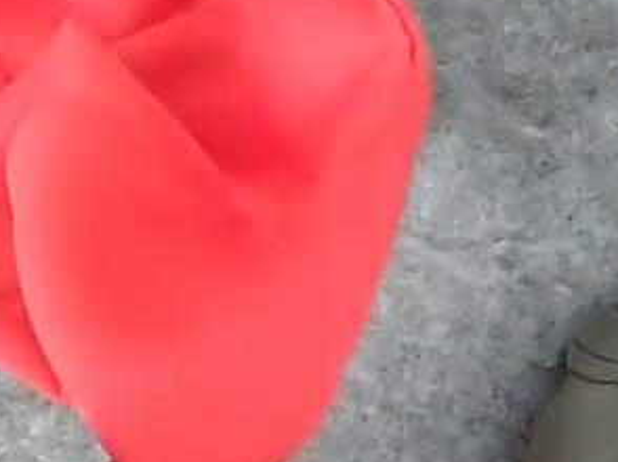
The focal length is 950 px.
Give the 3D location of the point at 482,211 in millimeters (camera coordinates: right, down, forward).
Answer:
(42, -5, 236)

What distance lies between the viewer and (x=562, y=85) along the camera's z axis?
23.2 cm

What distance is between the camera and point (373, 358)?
24.1cm

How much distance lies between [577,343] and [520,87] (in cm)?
6.2

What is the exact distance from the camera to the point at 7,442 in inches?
9.29

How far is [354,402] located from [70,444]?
74mm

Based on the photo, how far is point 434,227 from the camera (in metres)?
0.236

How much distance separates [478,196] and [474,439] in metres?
0.065

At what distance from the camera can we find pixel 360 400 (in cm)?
24.3

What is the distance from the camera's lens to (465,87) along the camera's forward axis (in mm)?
231

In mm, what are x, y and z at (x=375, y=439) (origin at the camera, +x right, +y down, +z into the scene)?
(17, 55, 246)

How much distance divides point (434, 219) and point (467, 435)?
0.059 meters

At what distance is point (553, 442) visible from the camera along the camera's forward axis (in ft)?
0.731

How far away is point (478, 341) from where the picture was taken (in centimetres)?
24.2

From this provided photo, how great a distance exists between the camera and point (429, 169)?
233 millimetres

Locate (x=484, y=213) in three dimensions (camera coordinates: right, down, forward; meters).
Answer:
(0.043, -0.004, 0.236)

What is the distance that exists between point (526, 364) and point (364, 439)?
0.046m

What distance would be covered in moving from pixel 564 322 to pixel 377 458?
0.195 ft
